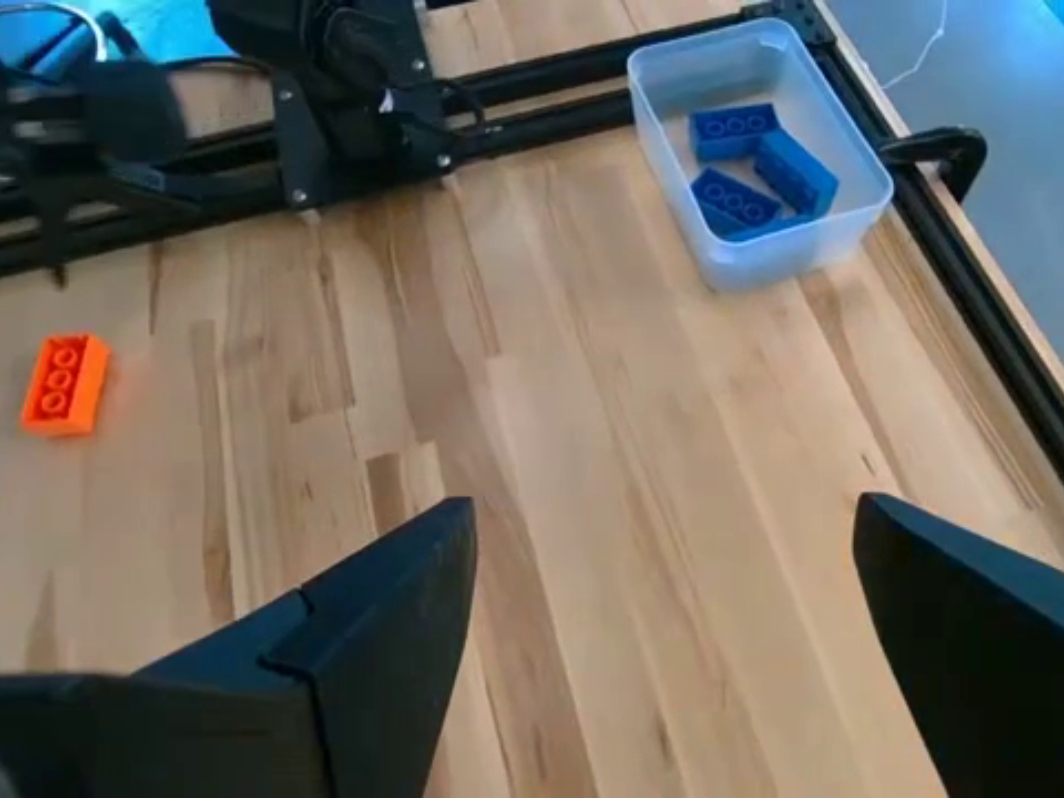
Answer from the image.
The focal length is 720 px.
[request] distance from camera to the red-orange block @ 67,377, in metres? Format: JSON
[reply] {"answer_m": 0.458}
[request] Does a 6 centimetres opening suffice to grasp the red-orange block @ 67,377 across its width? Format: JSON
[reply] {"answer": true}
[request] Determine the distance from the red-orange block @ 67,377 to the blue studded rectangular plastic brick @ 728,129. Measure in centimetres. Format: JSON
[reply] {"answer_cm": 48.7}
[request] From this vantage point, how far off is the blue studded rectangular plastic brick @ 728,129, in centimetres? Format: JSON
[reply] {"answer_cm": 54.6}
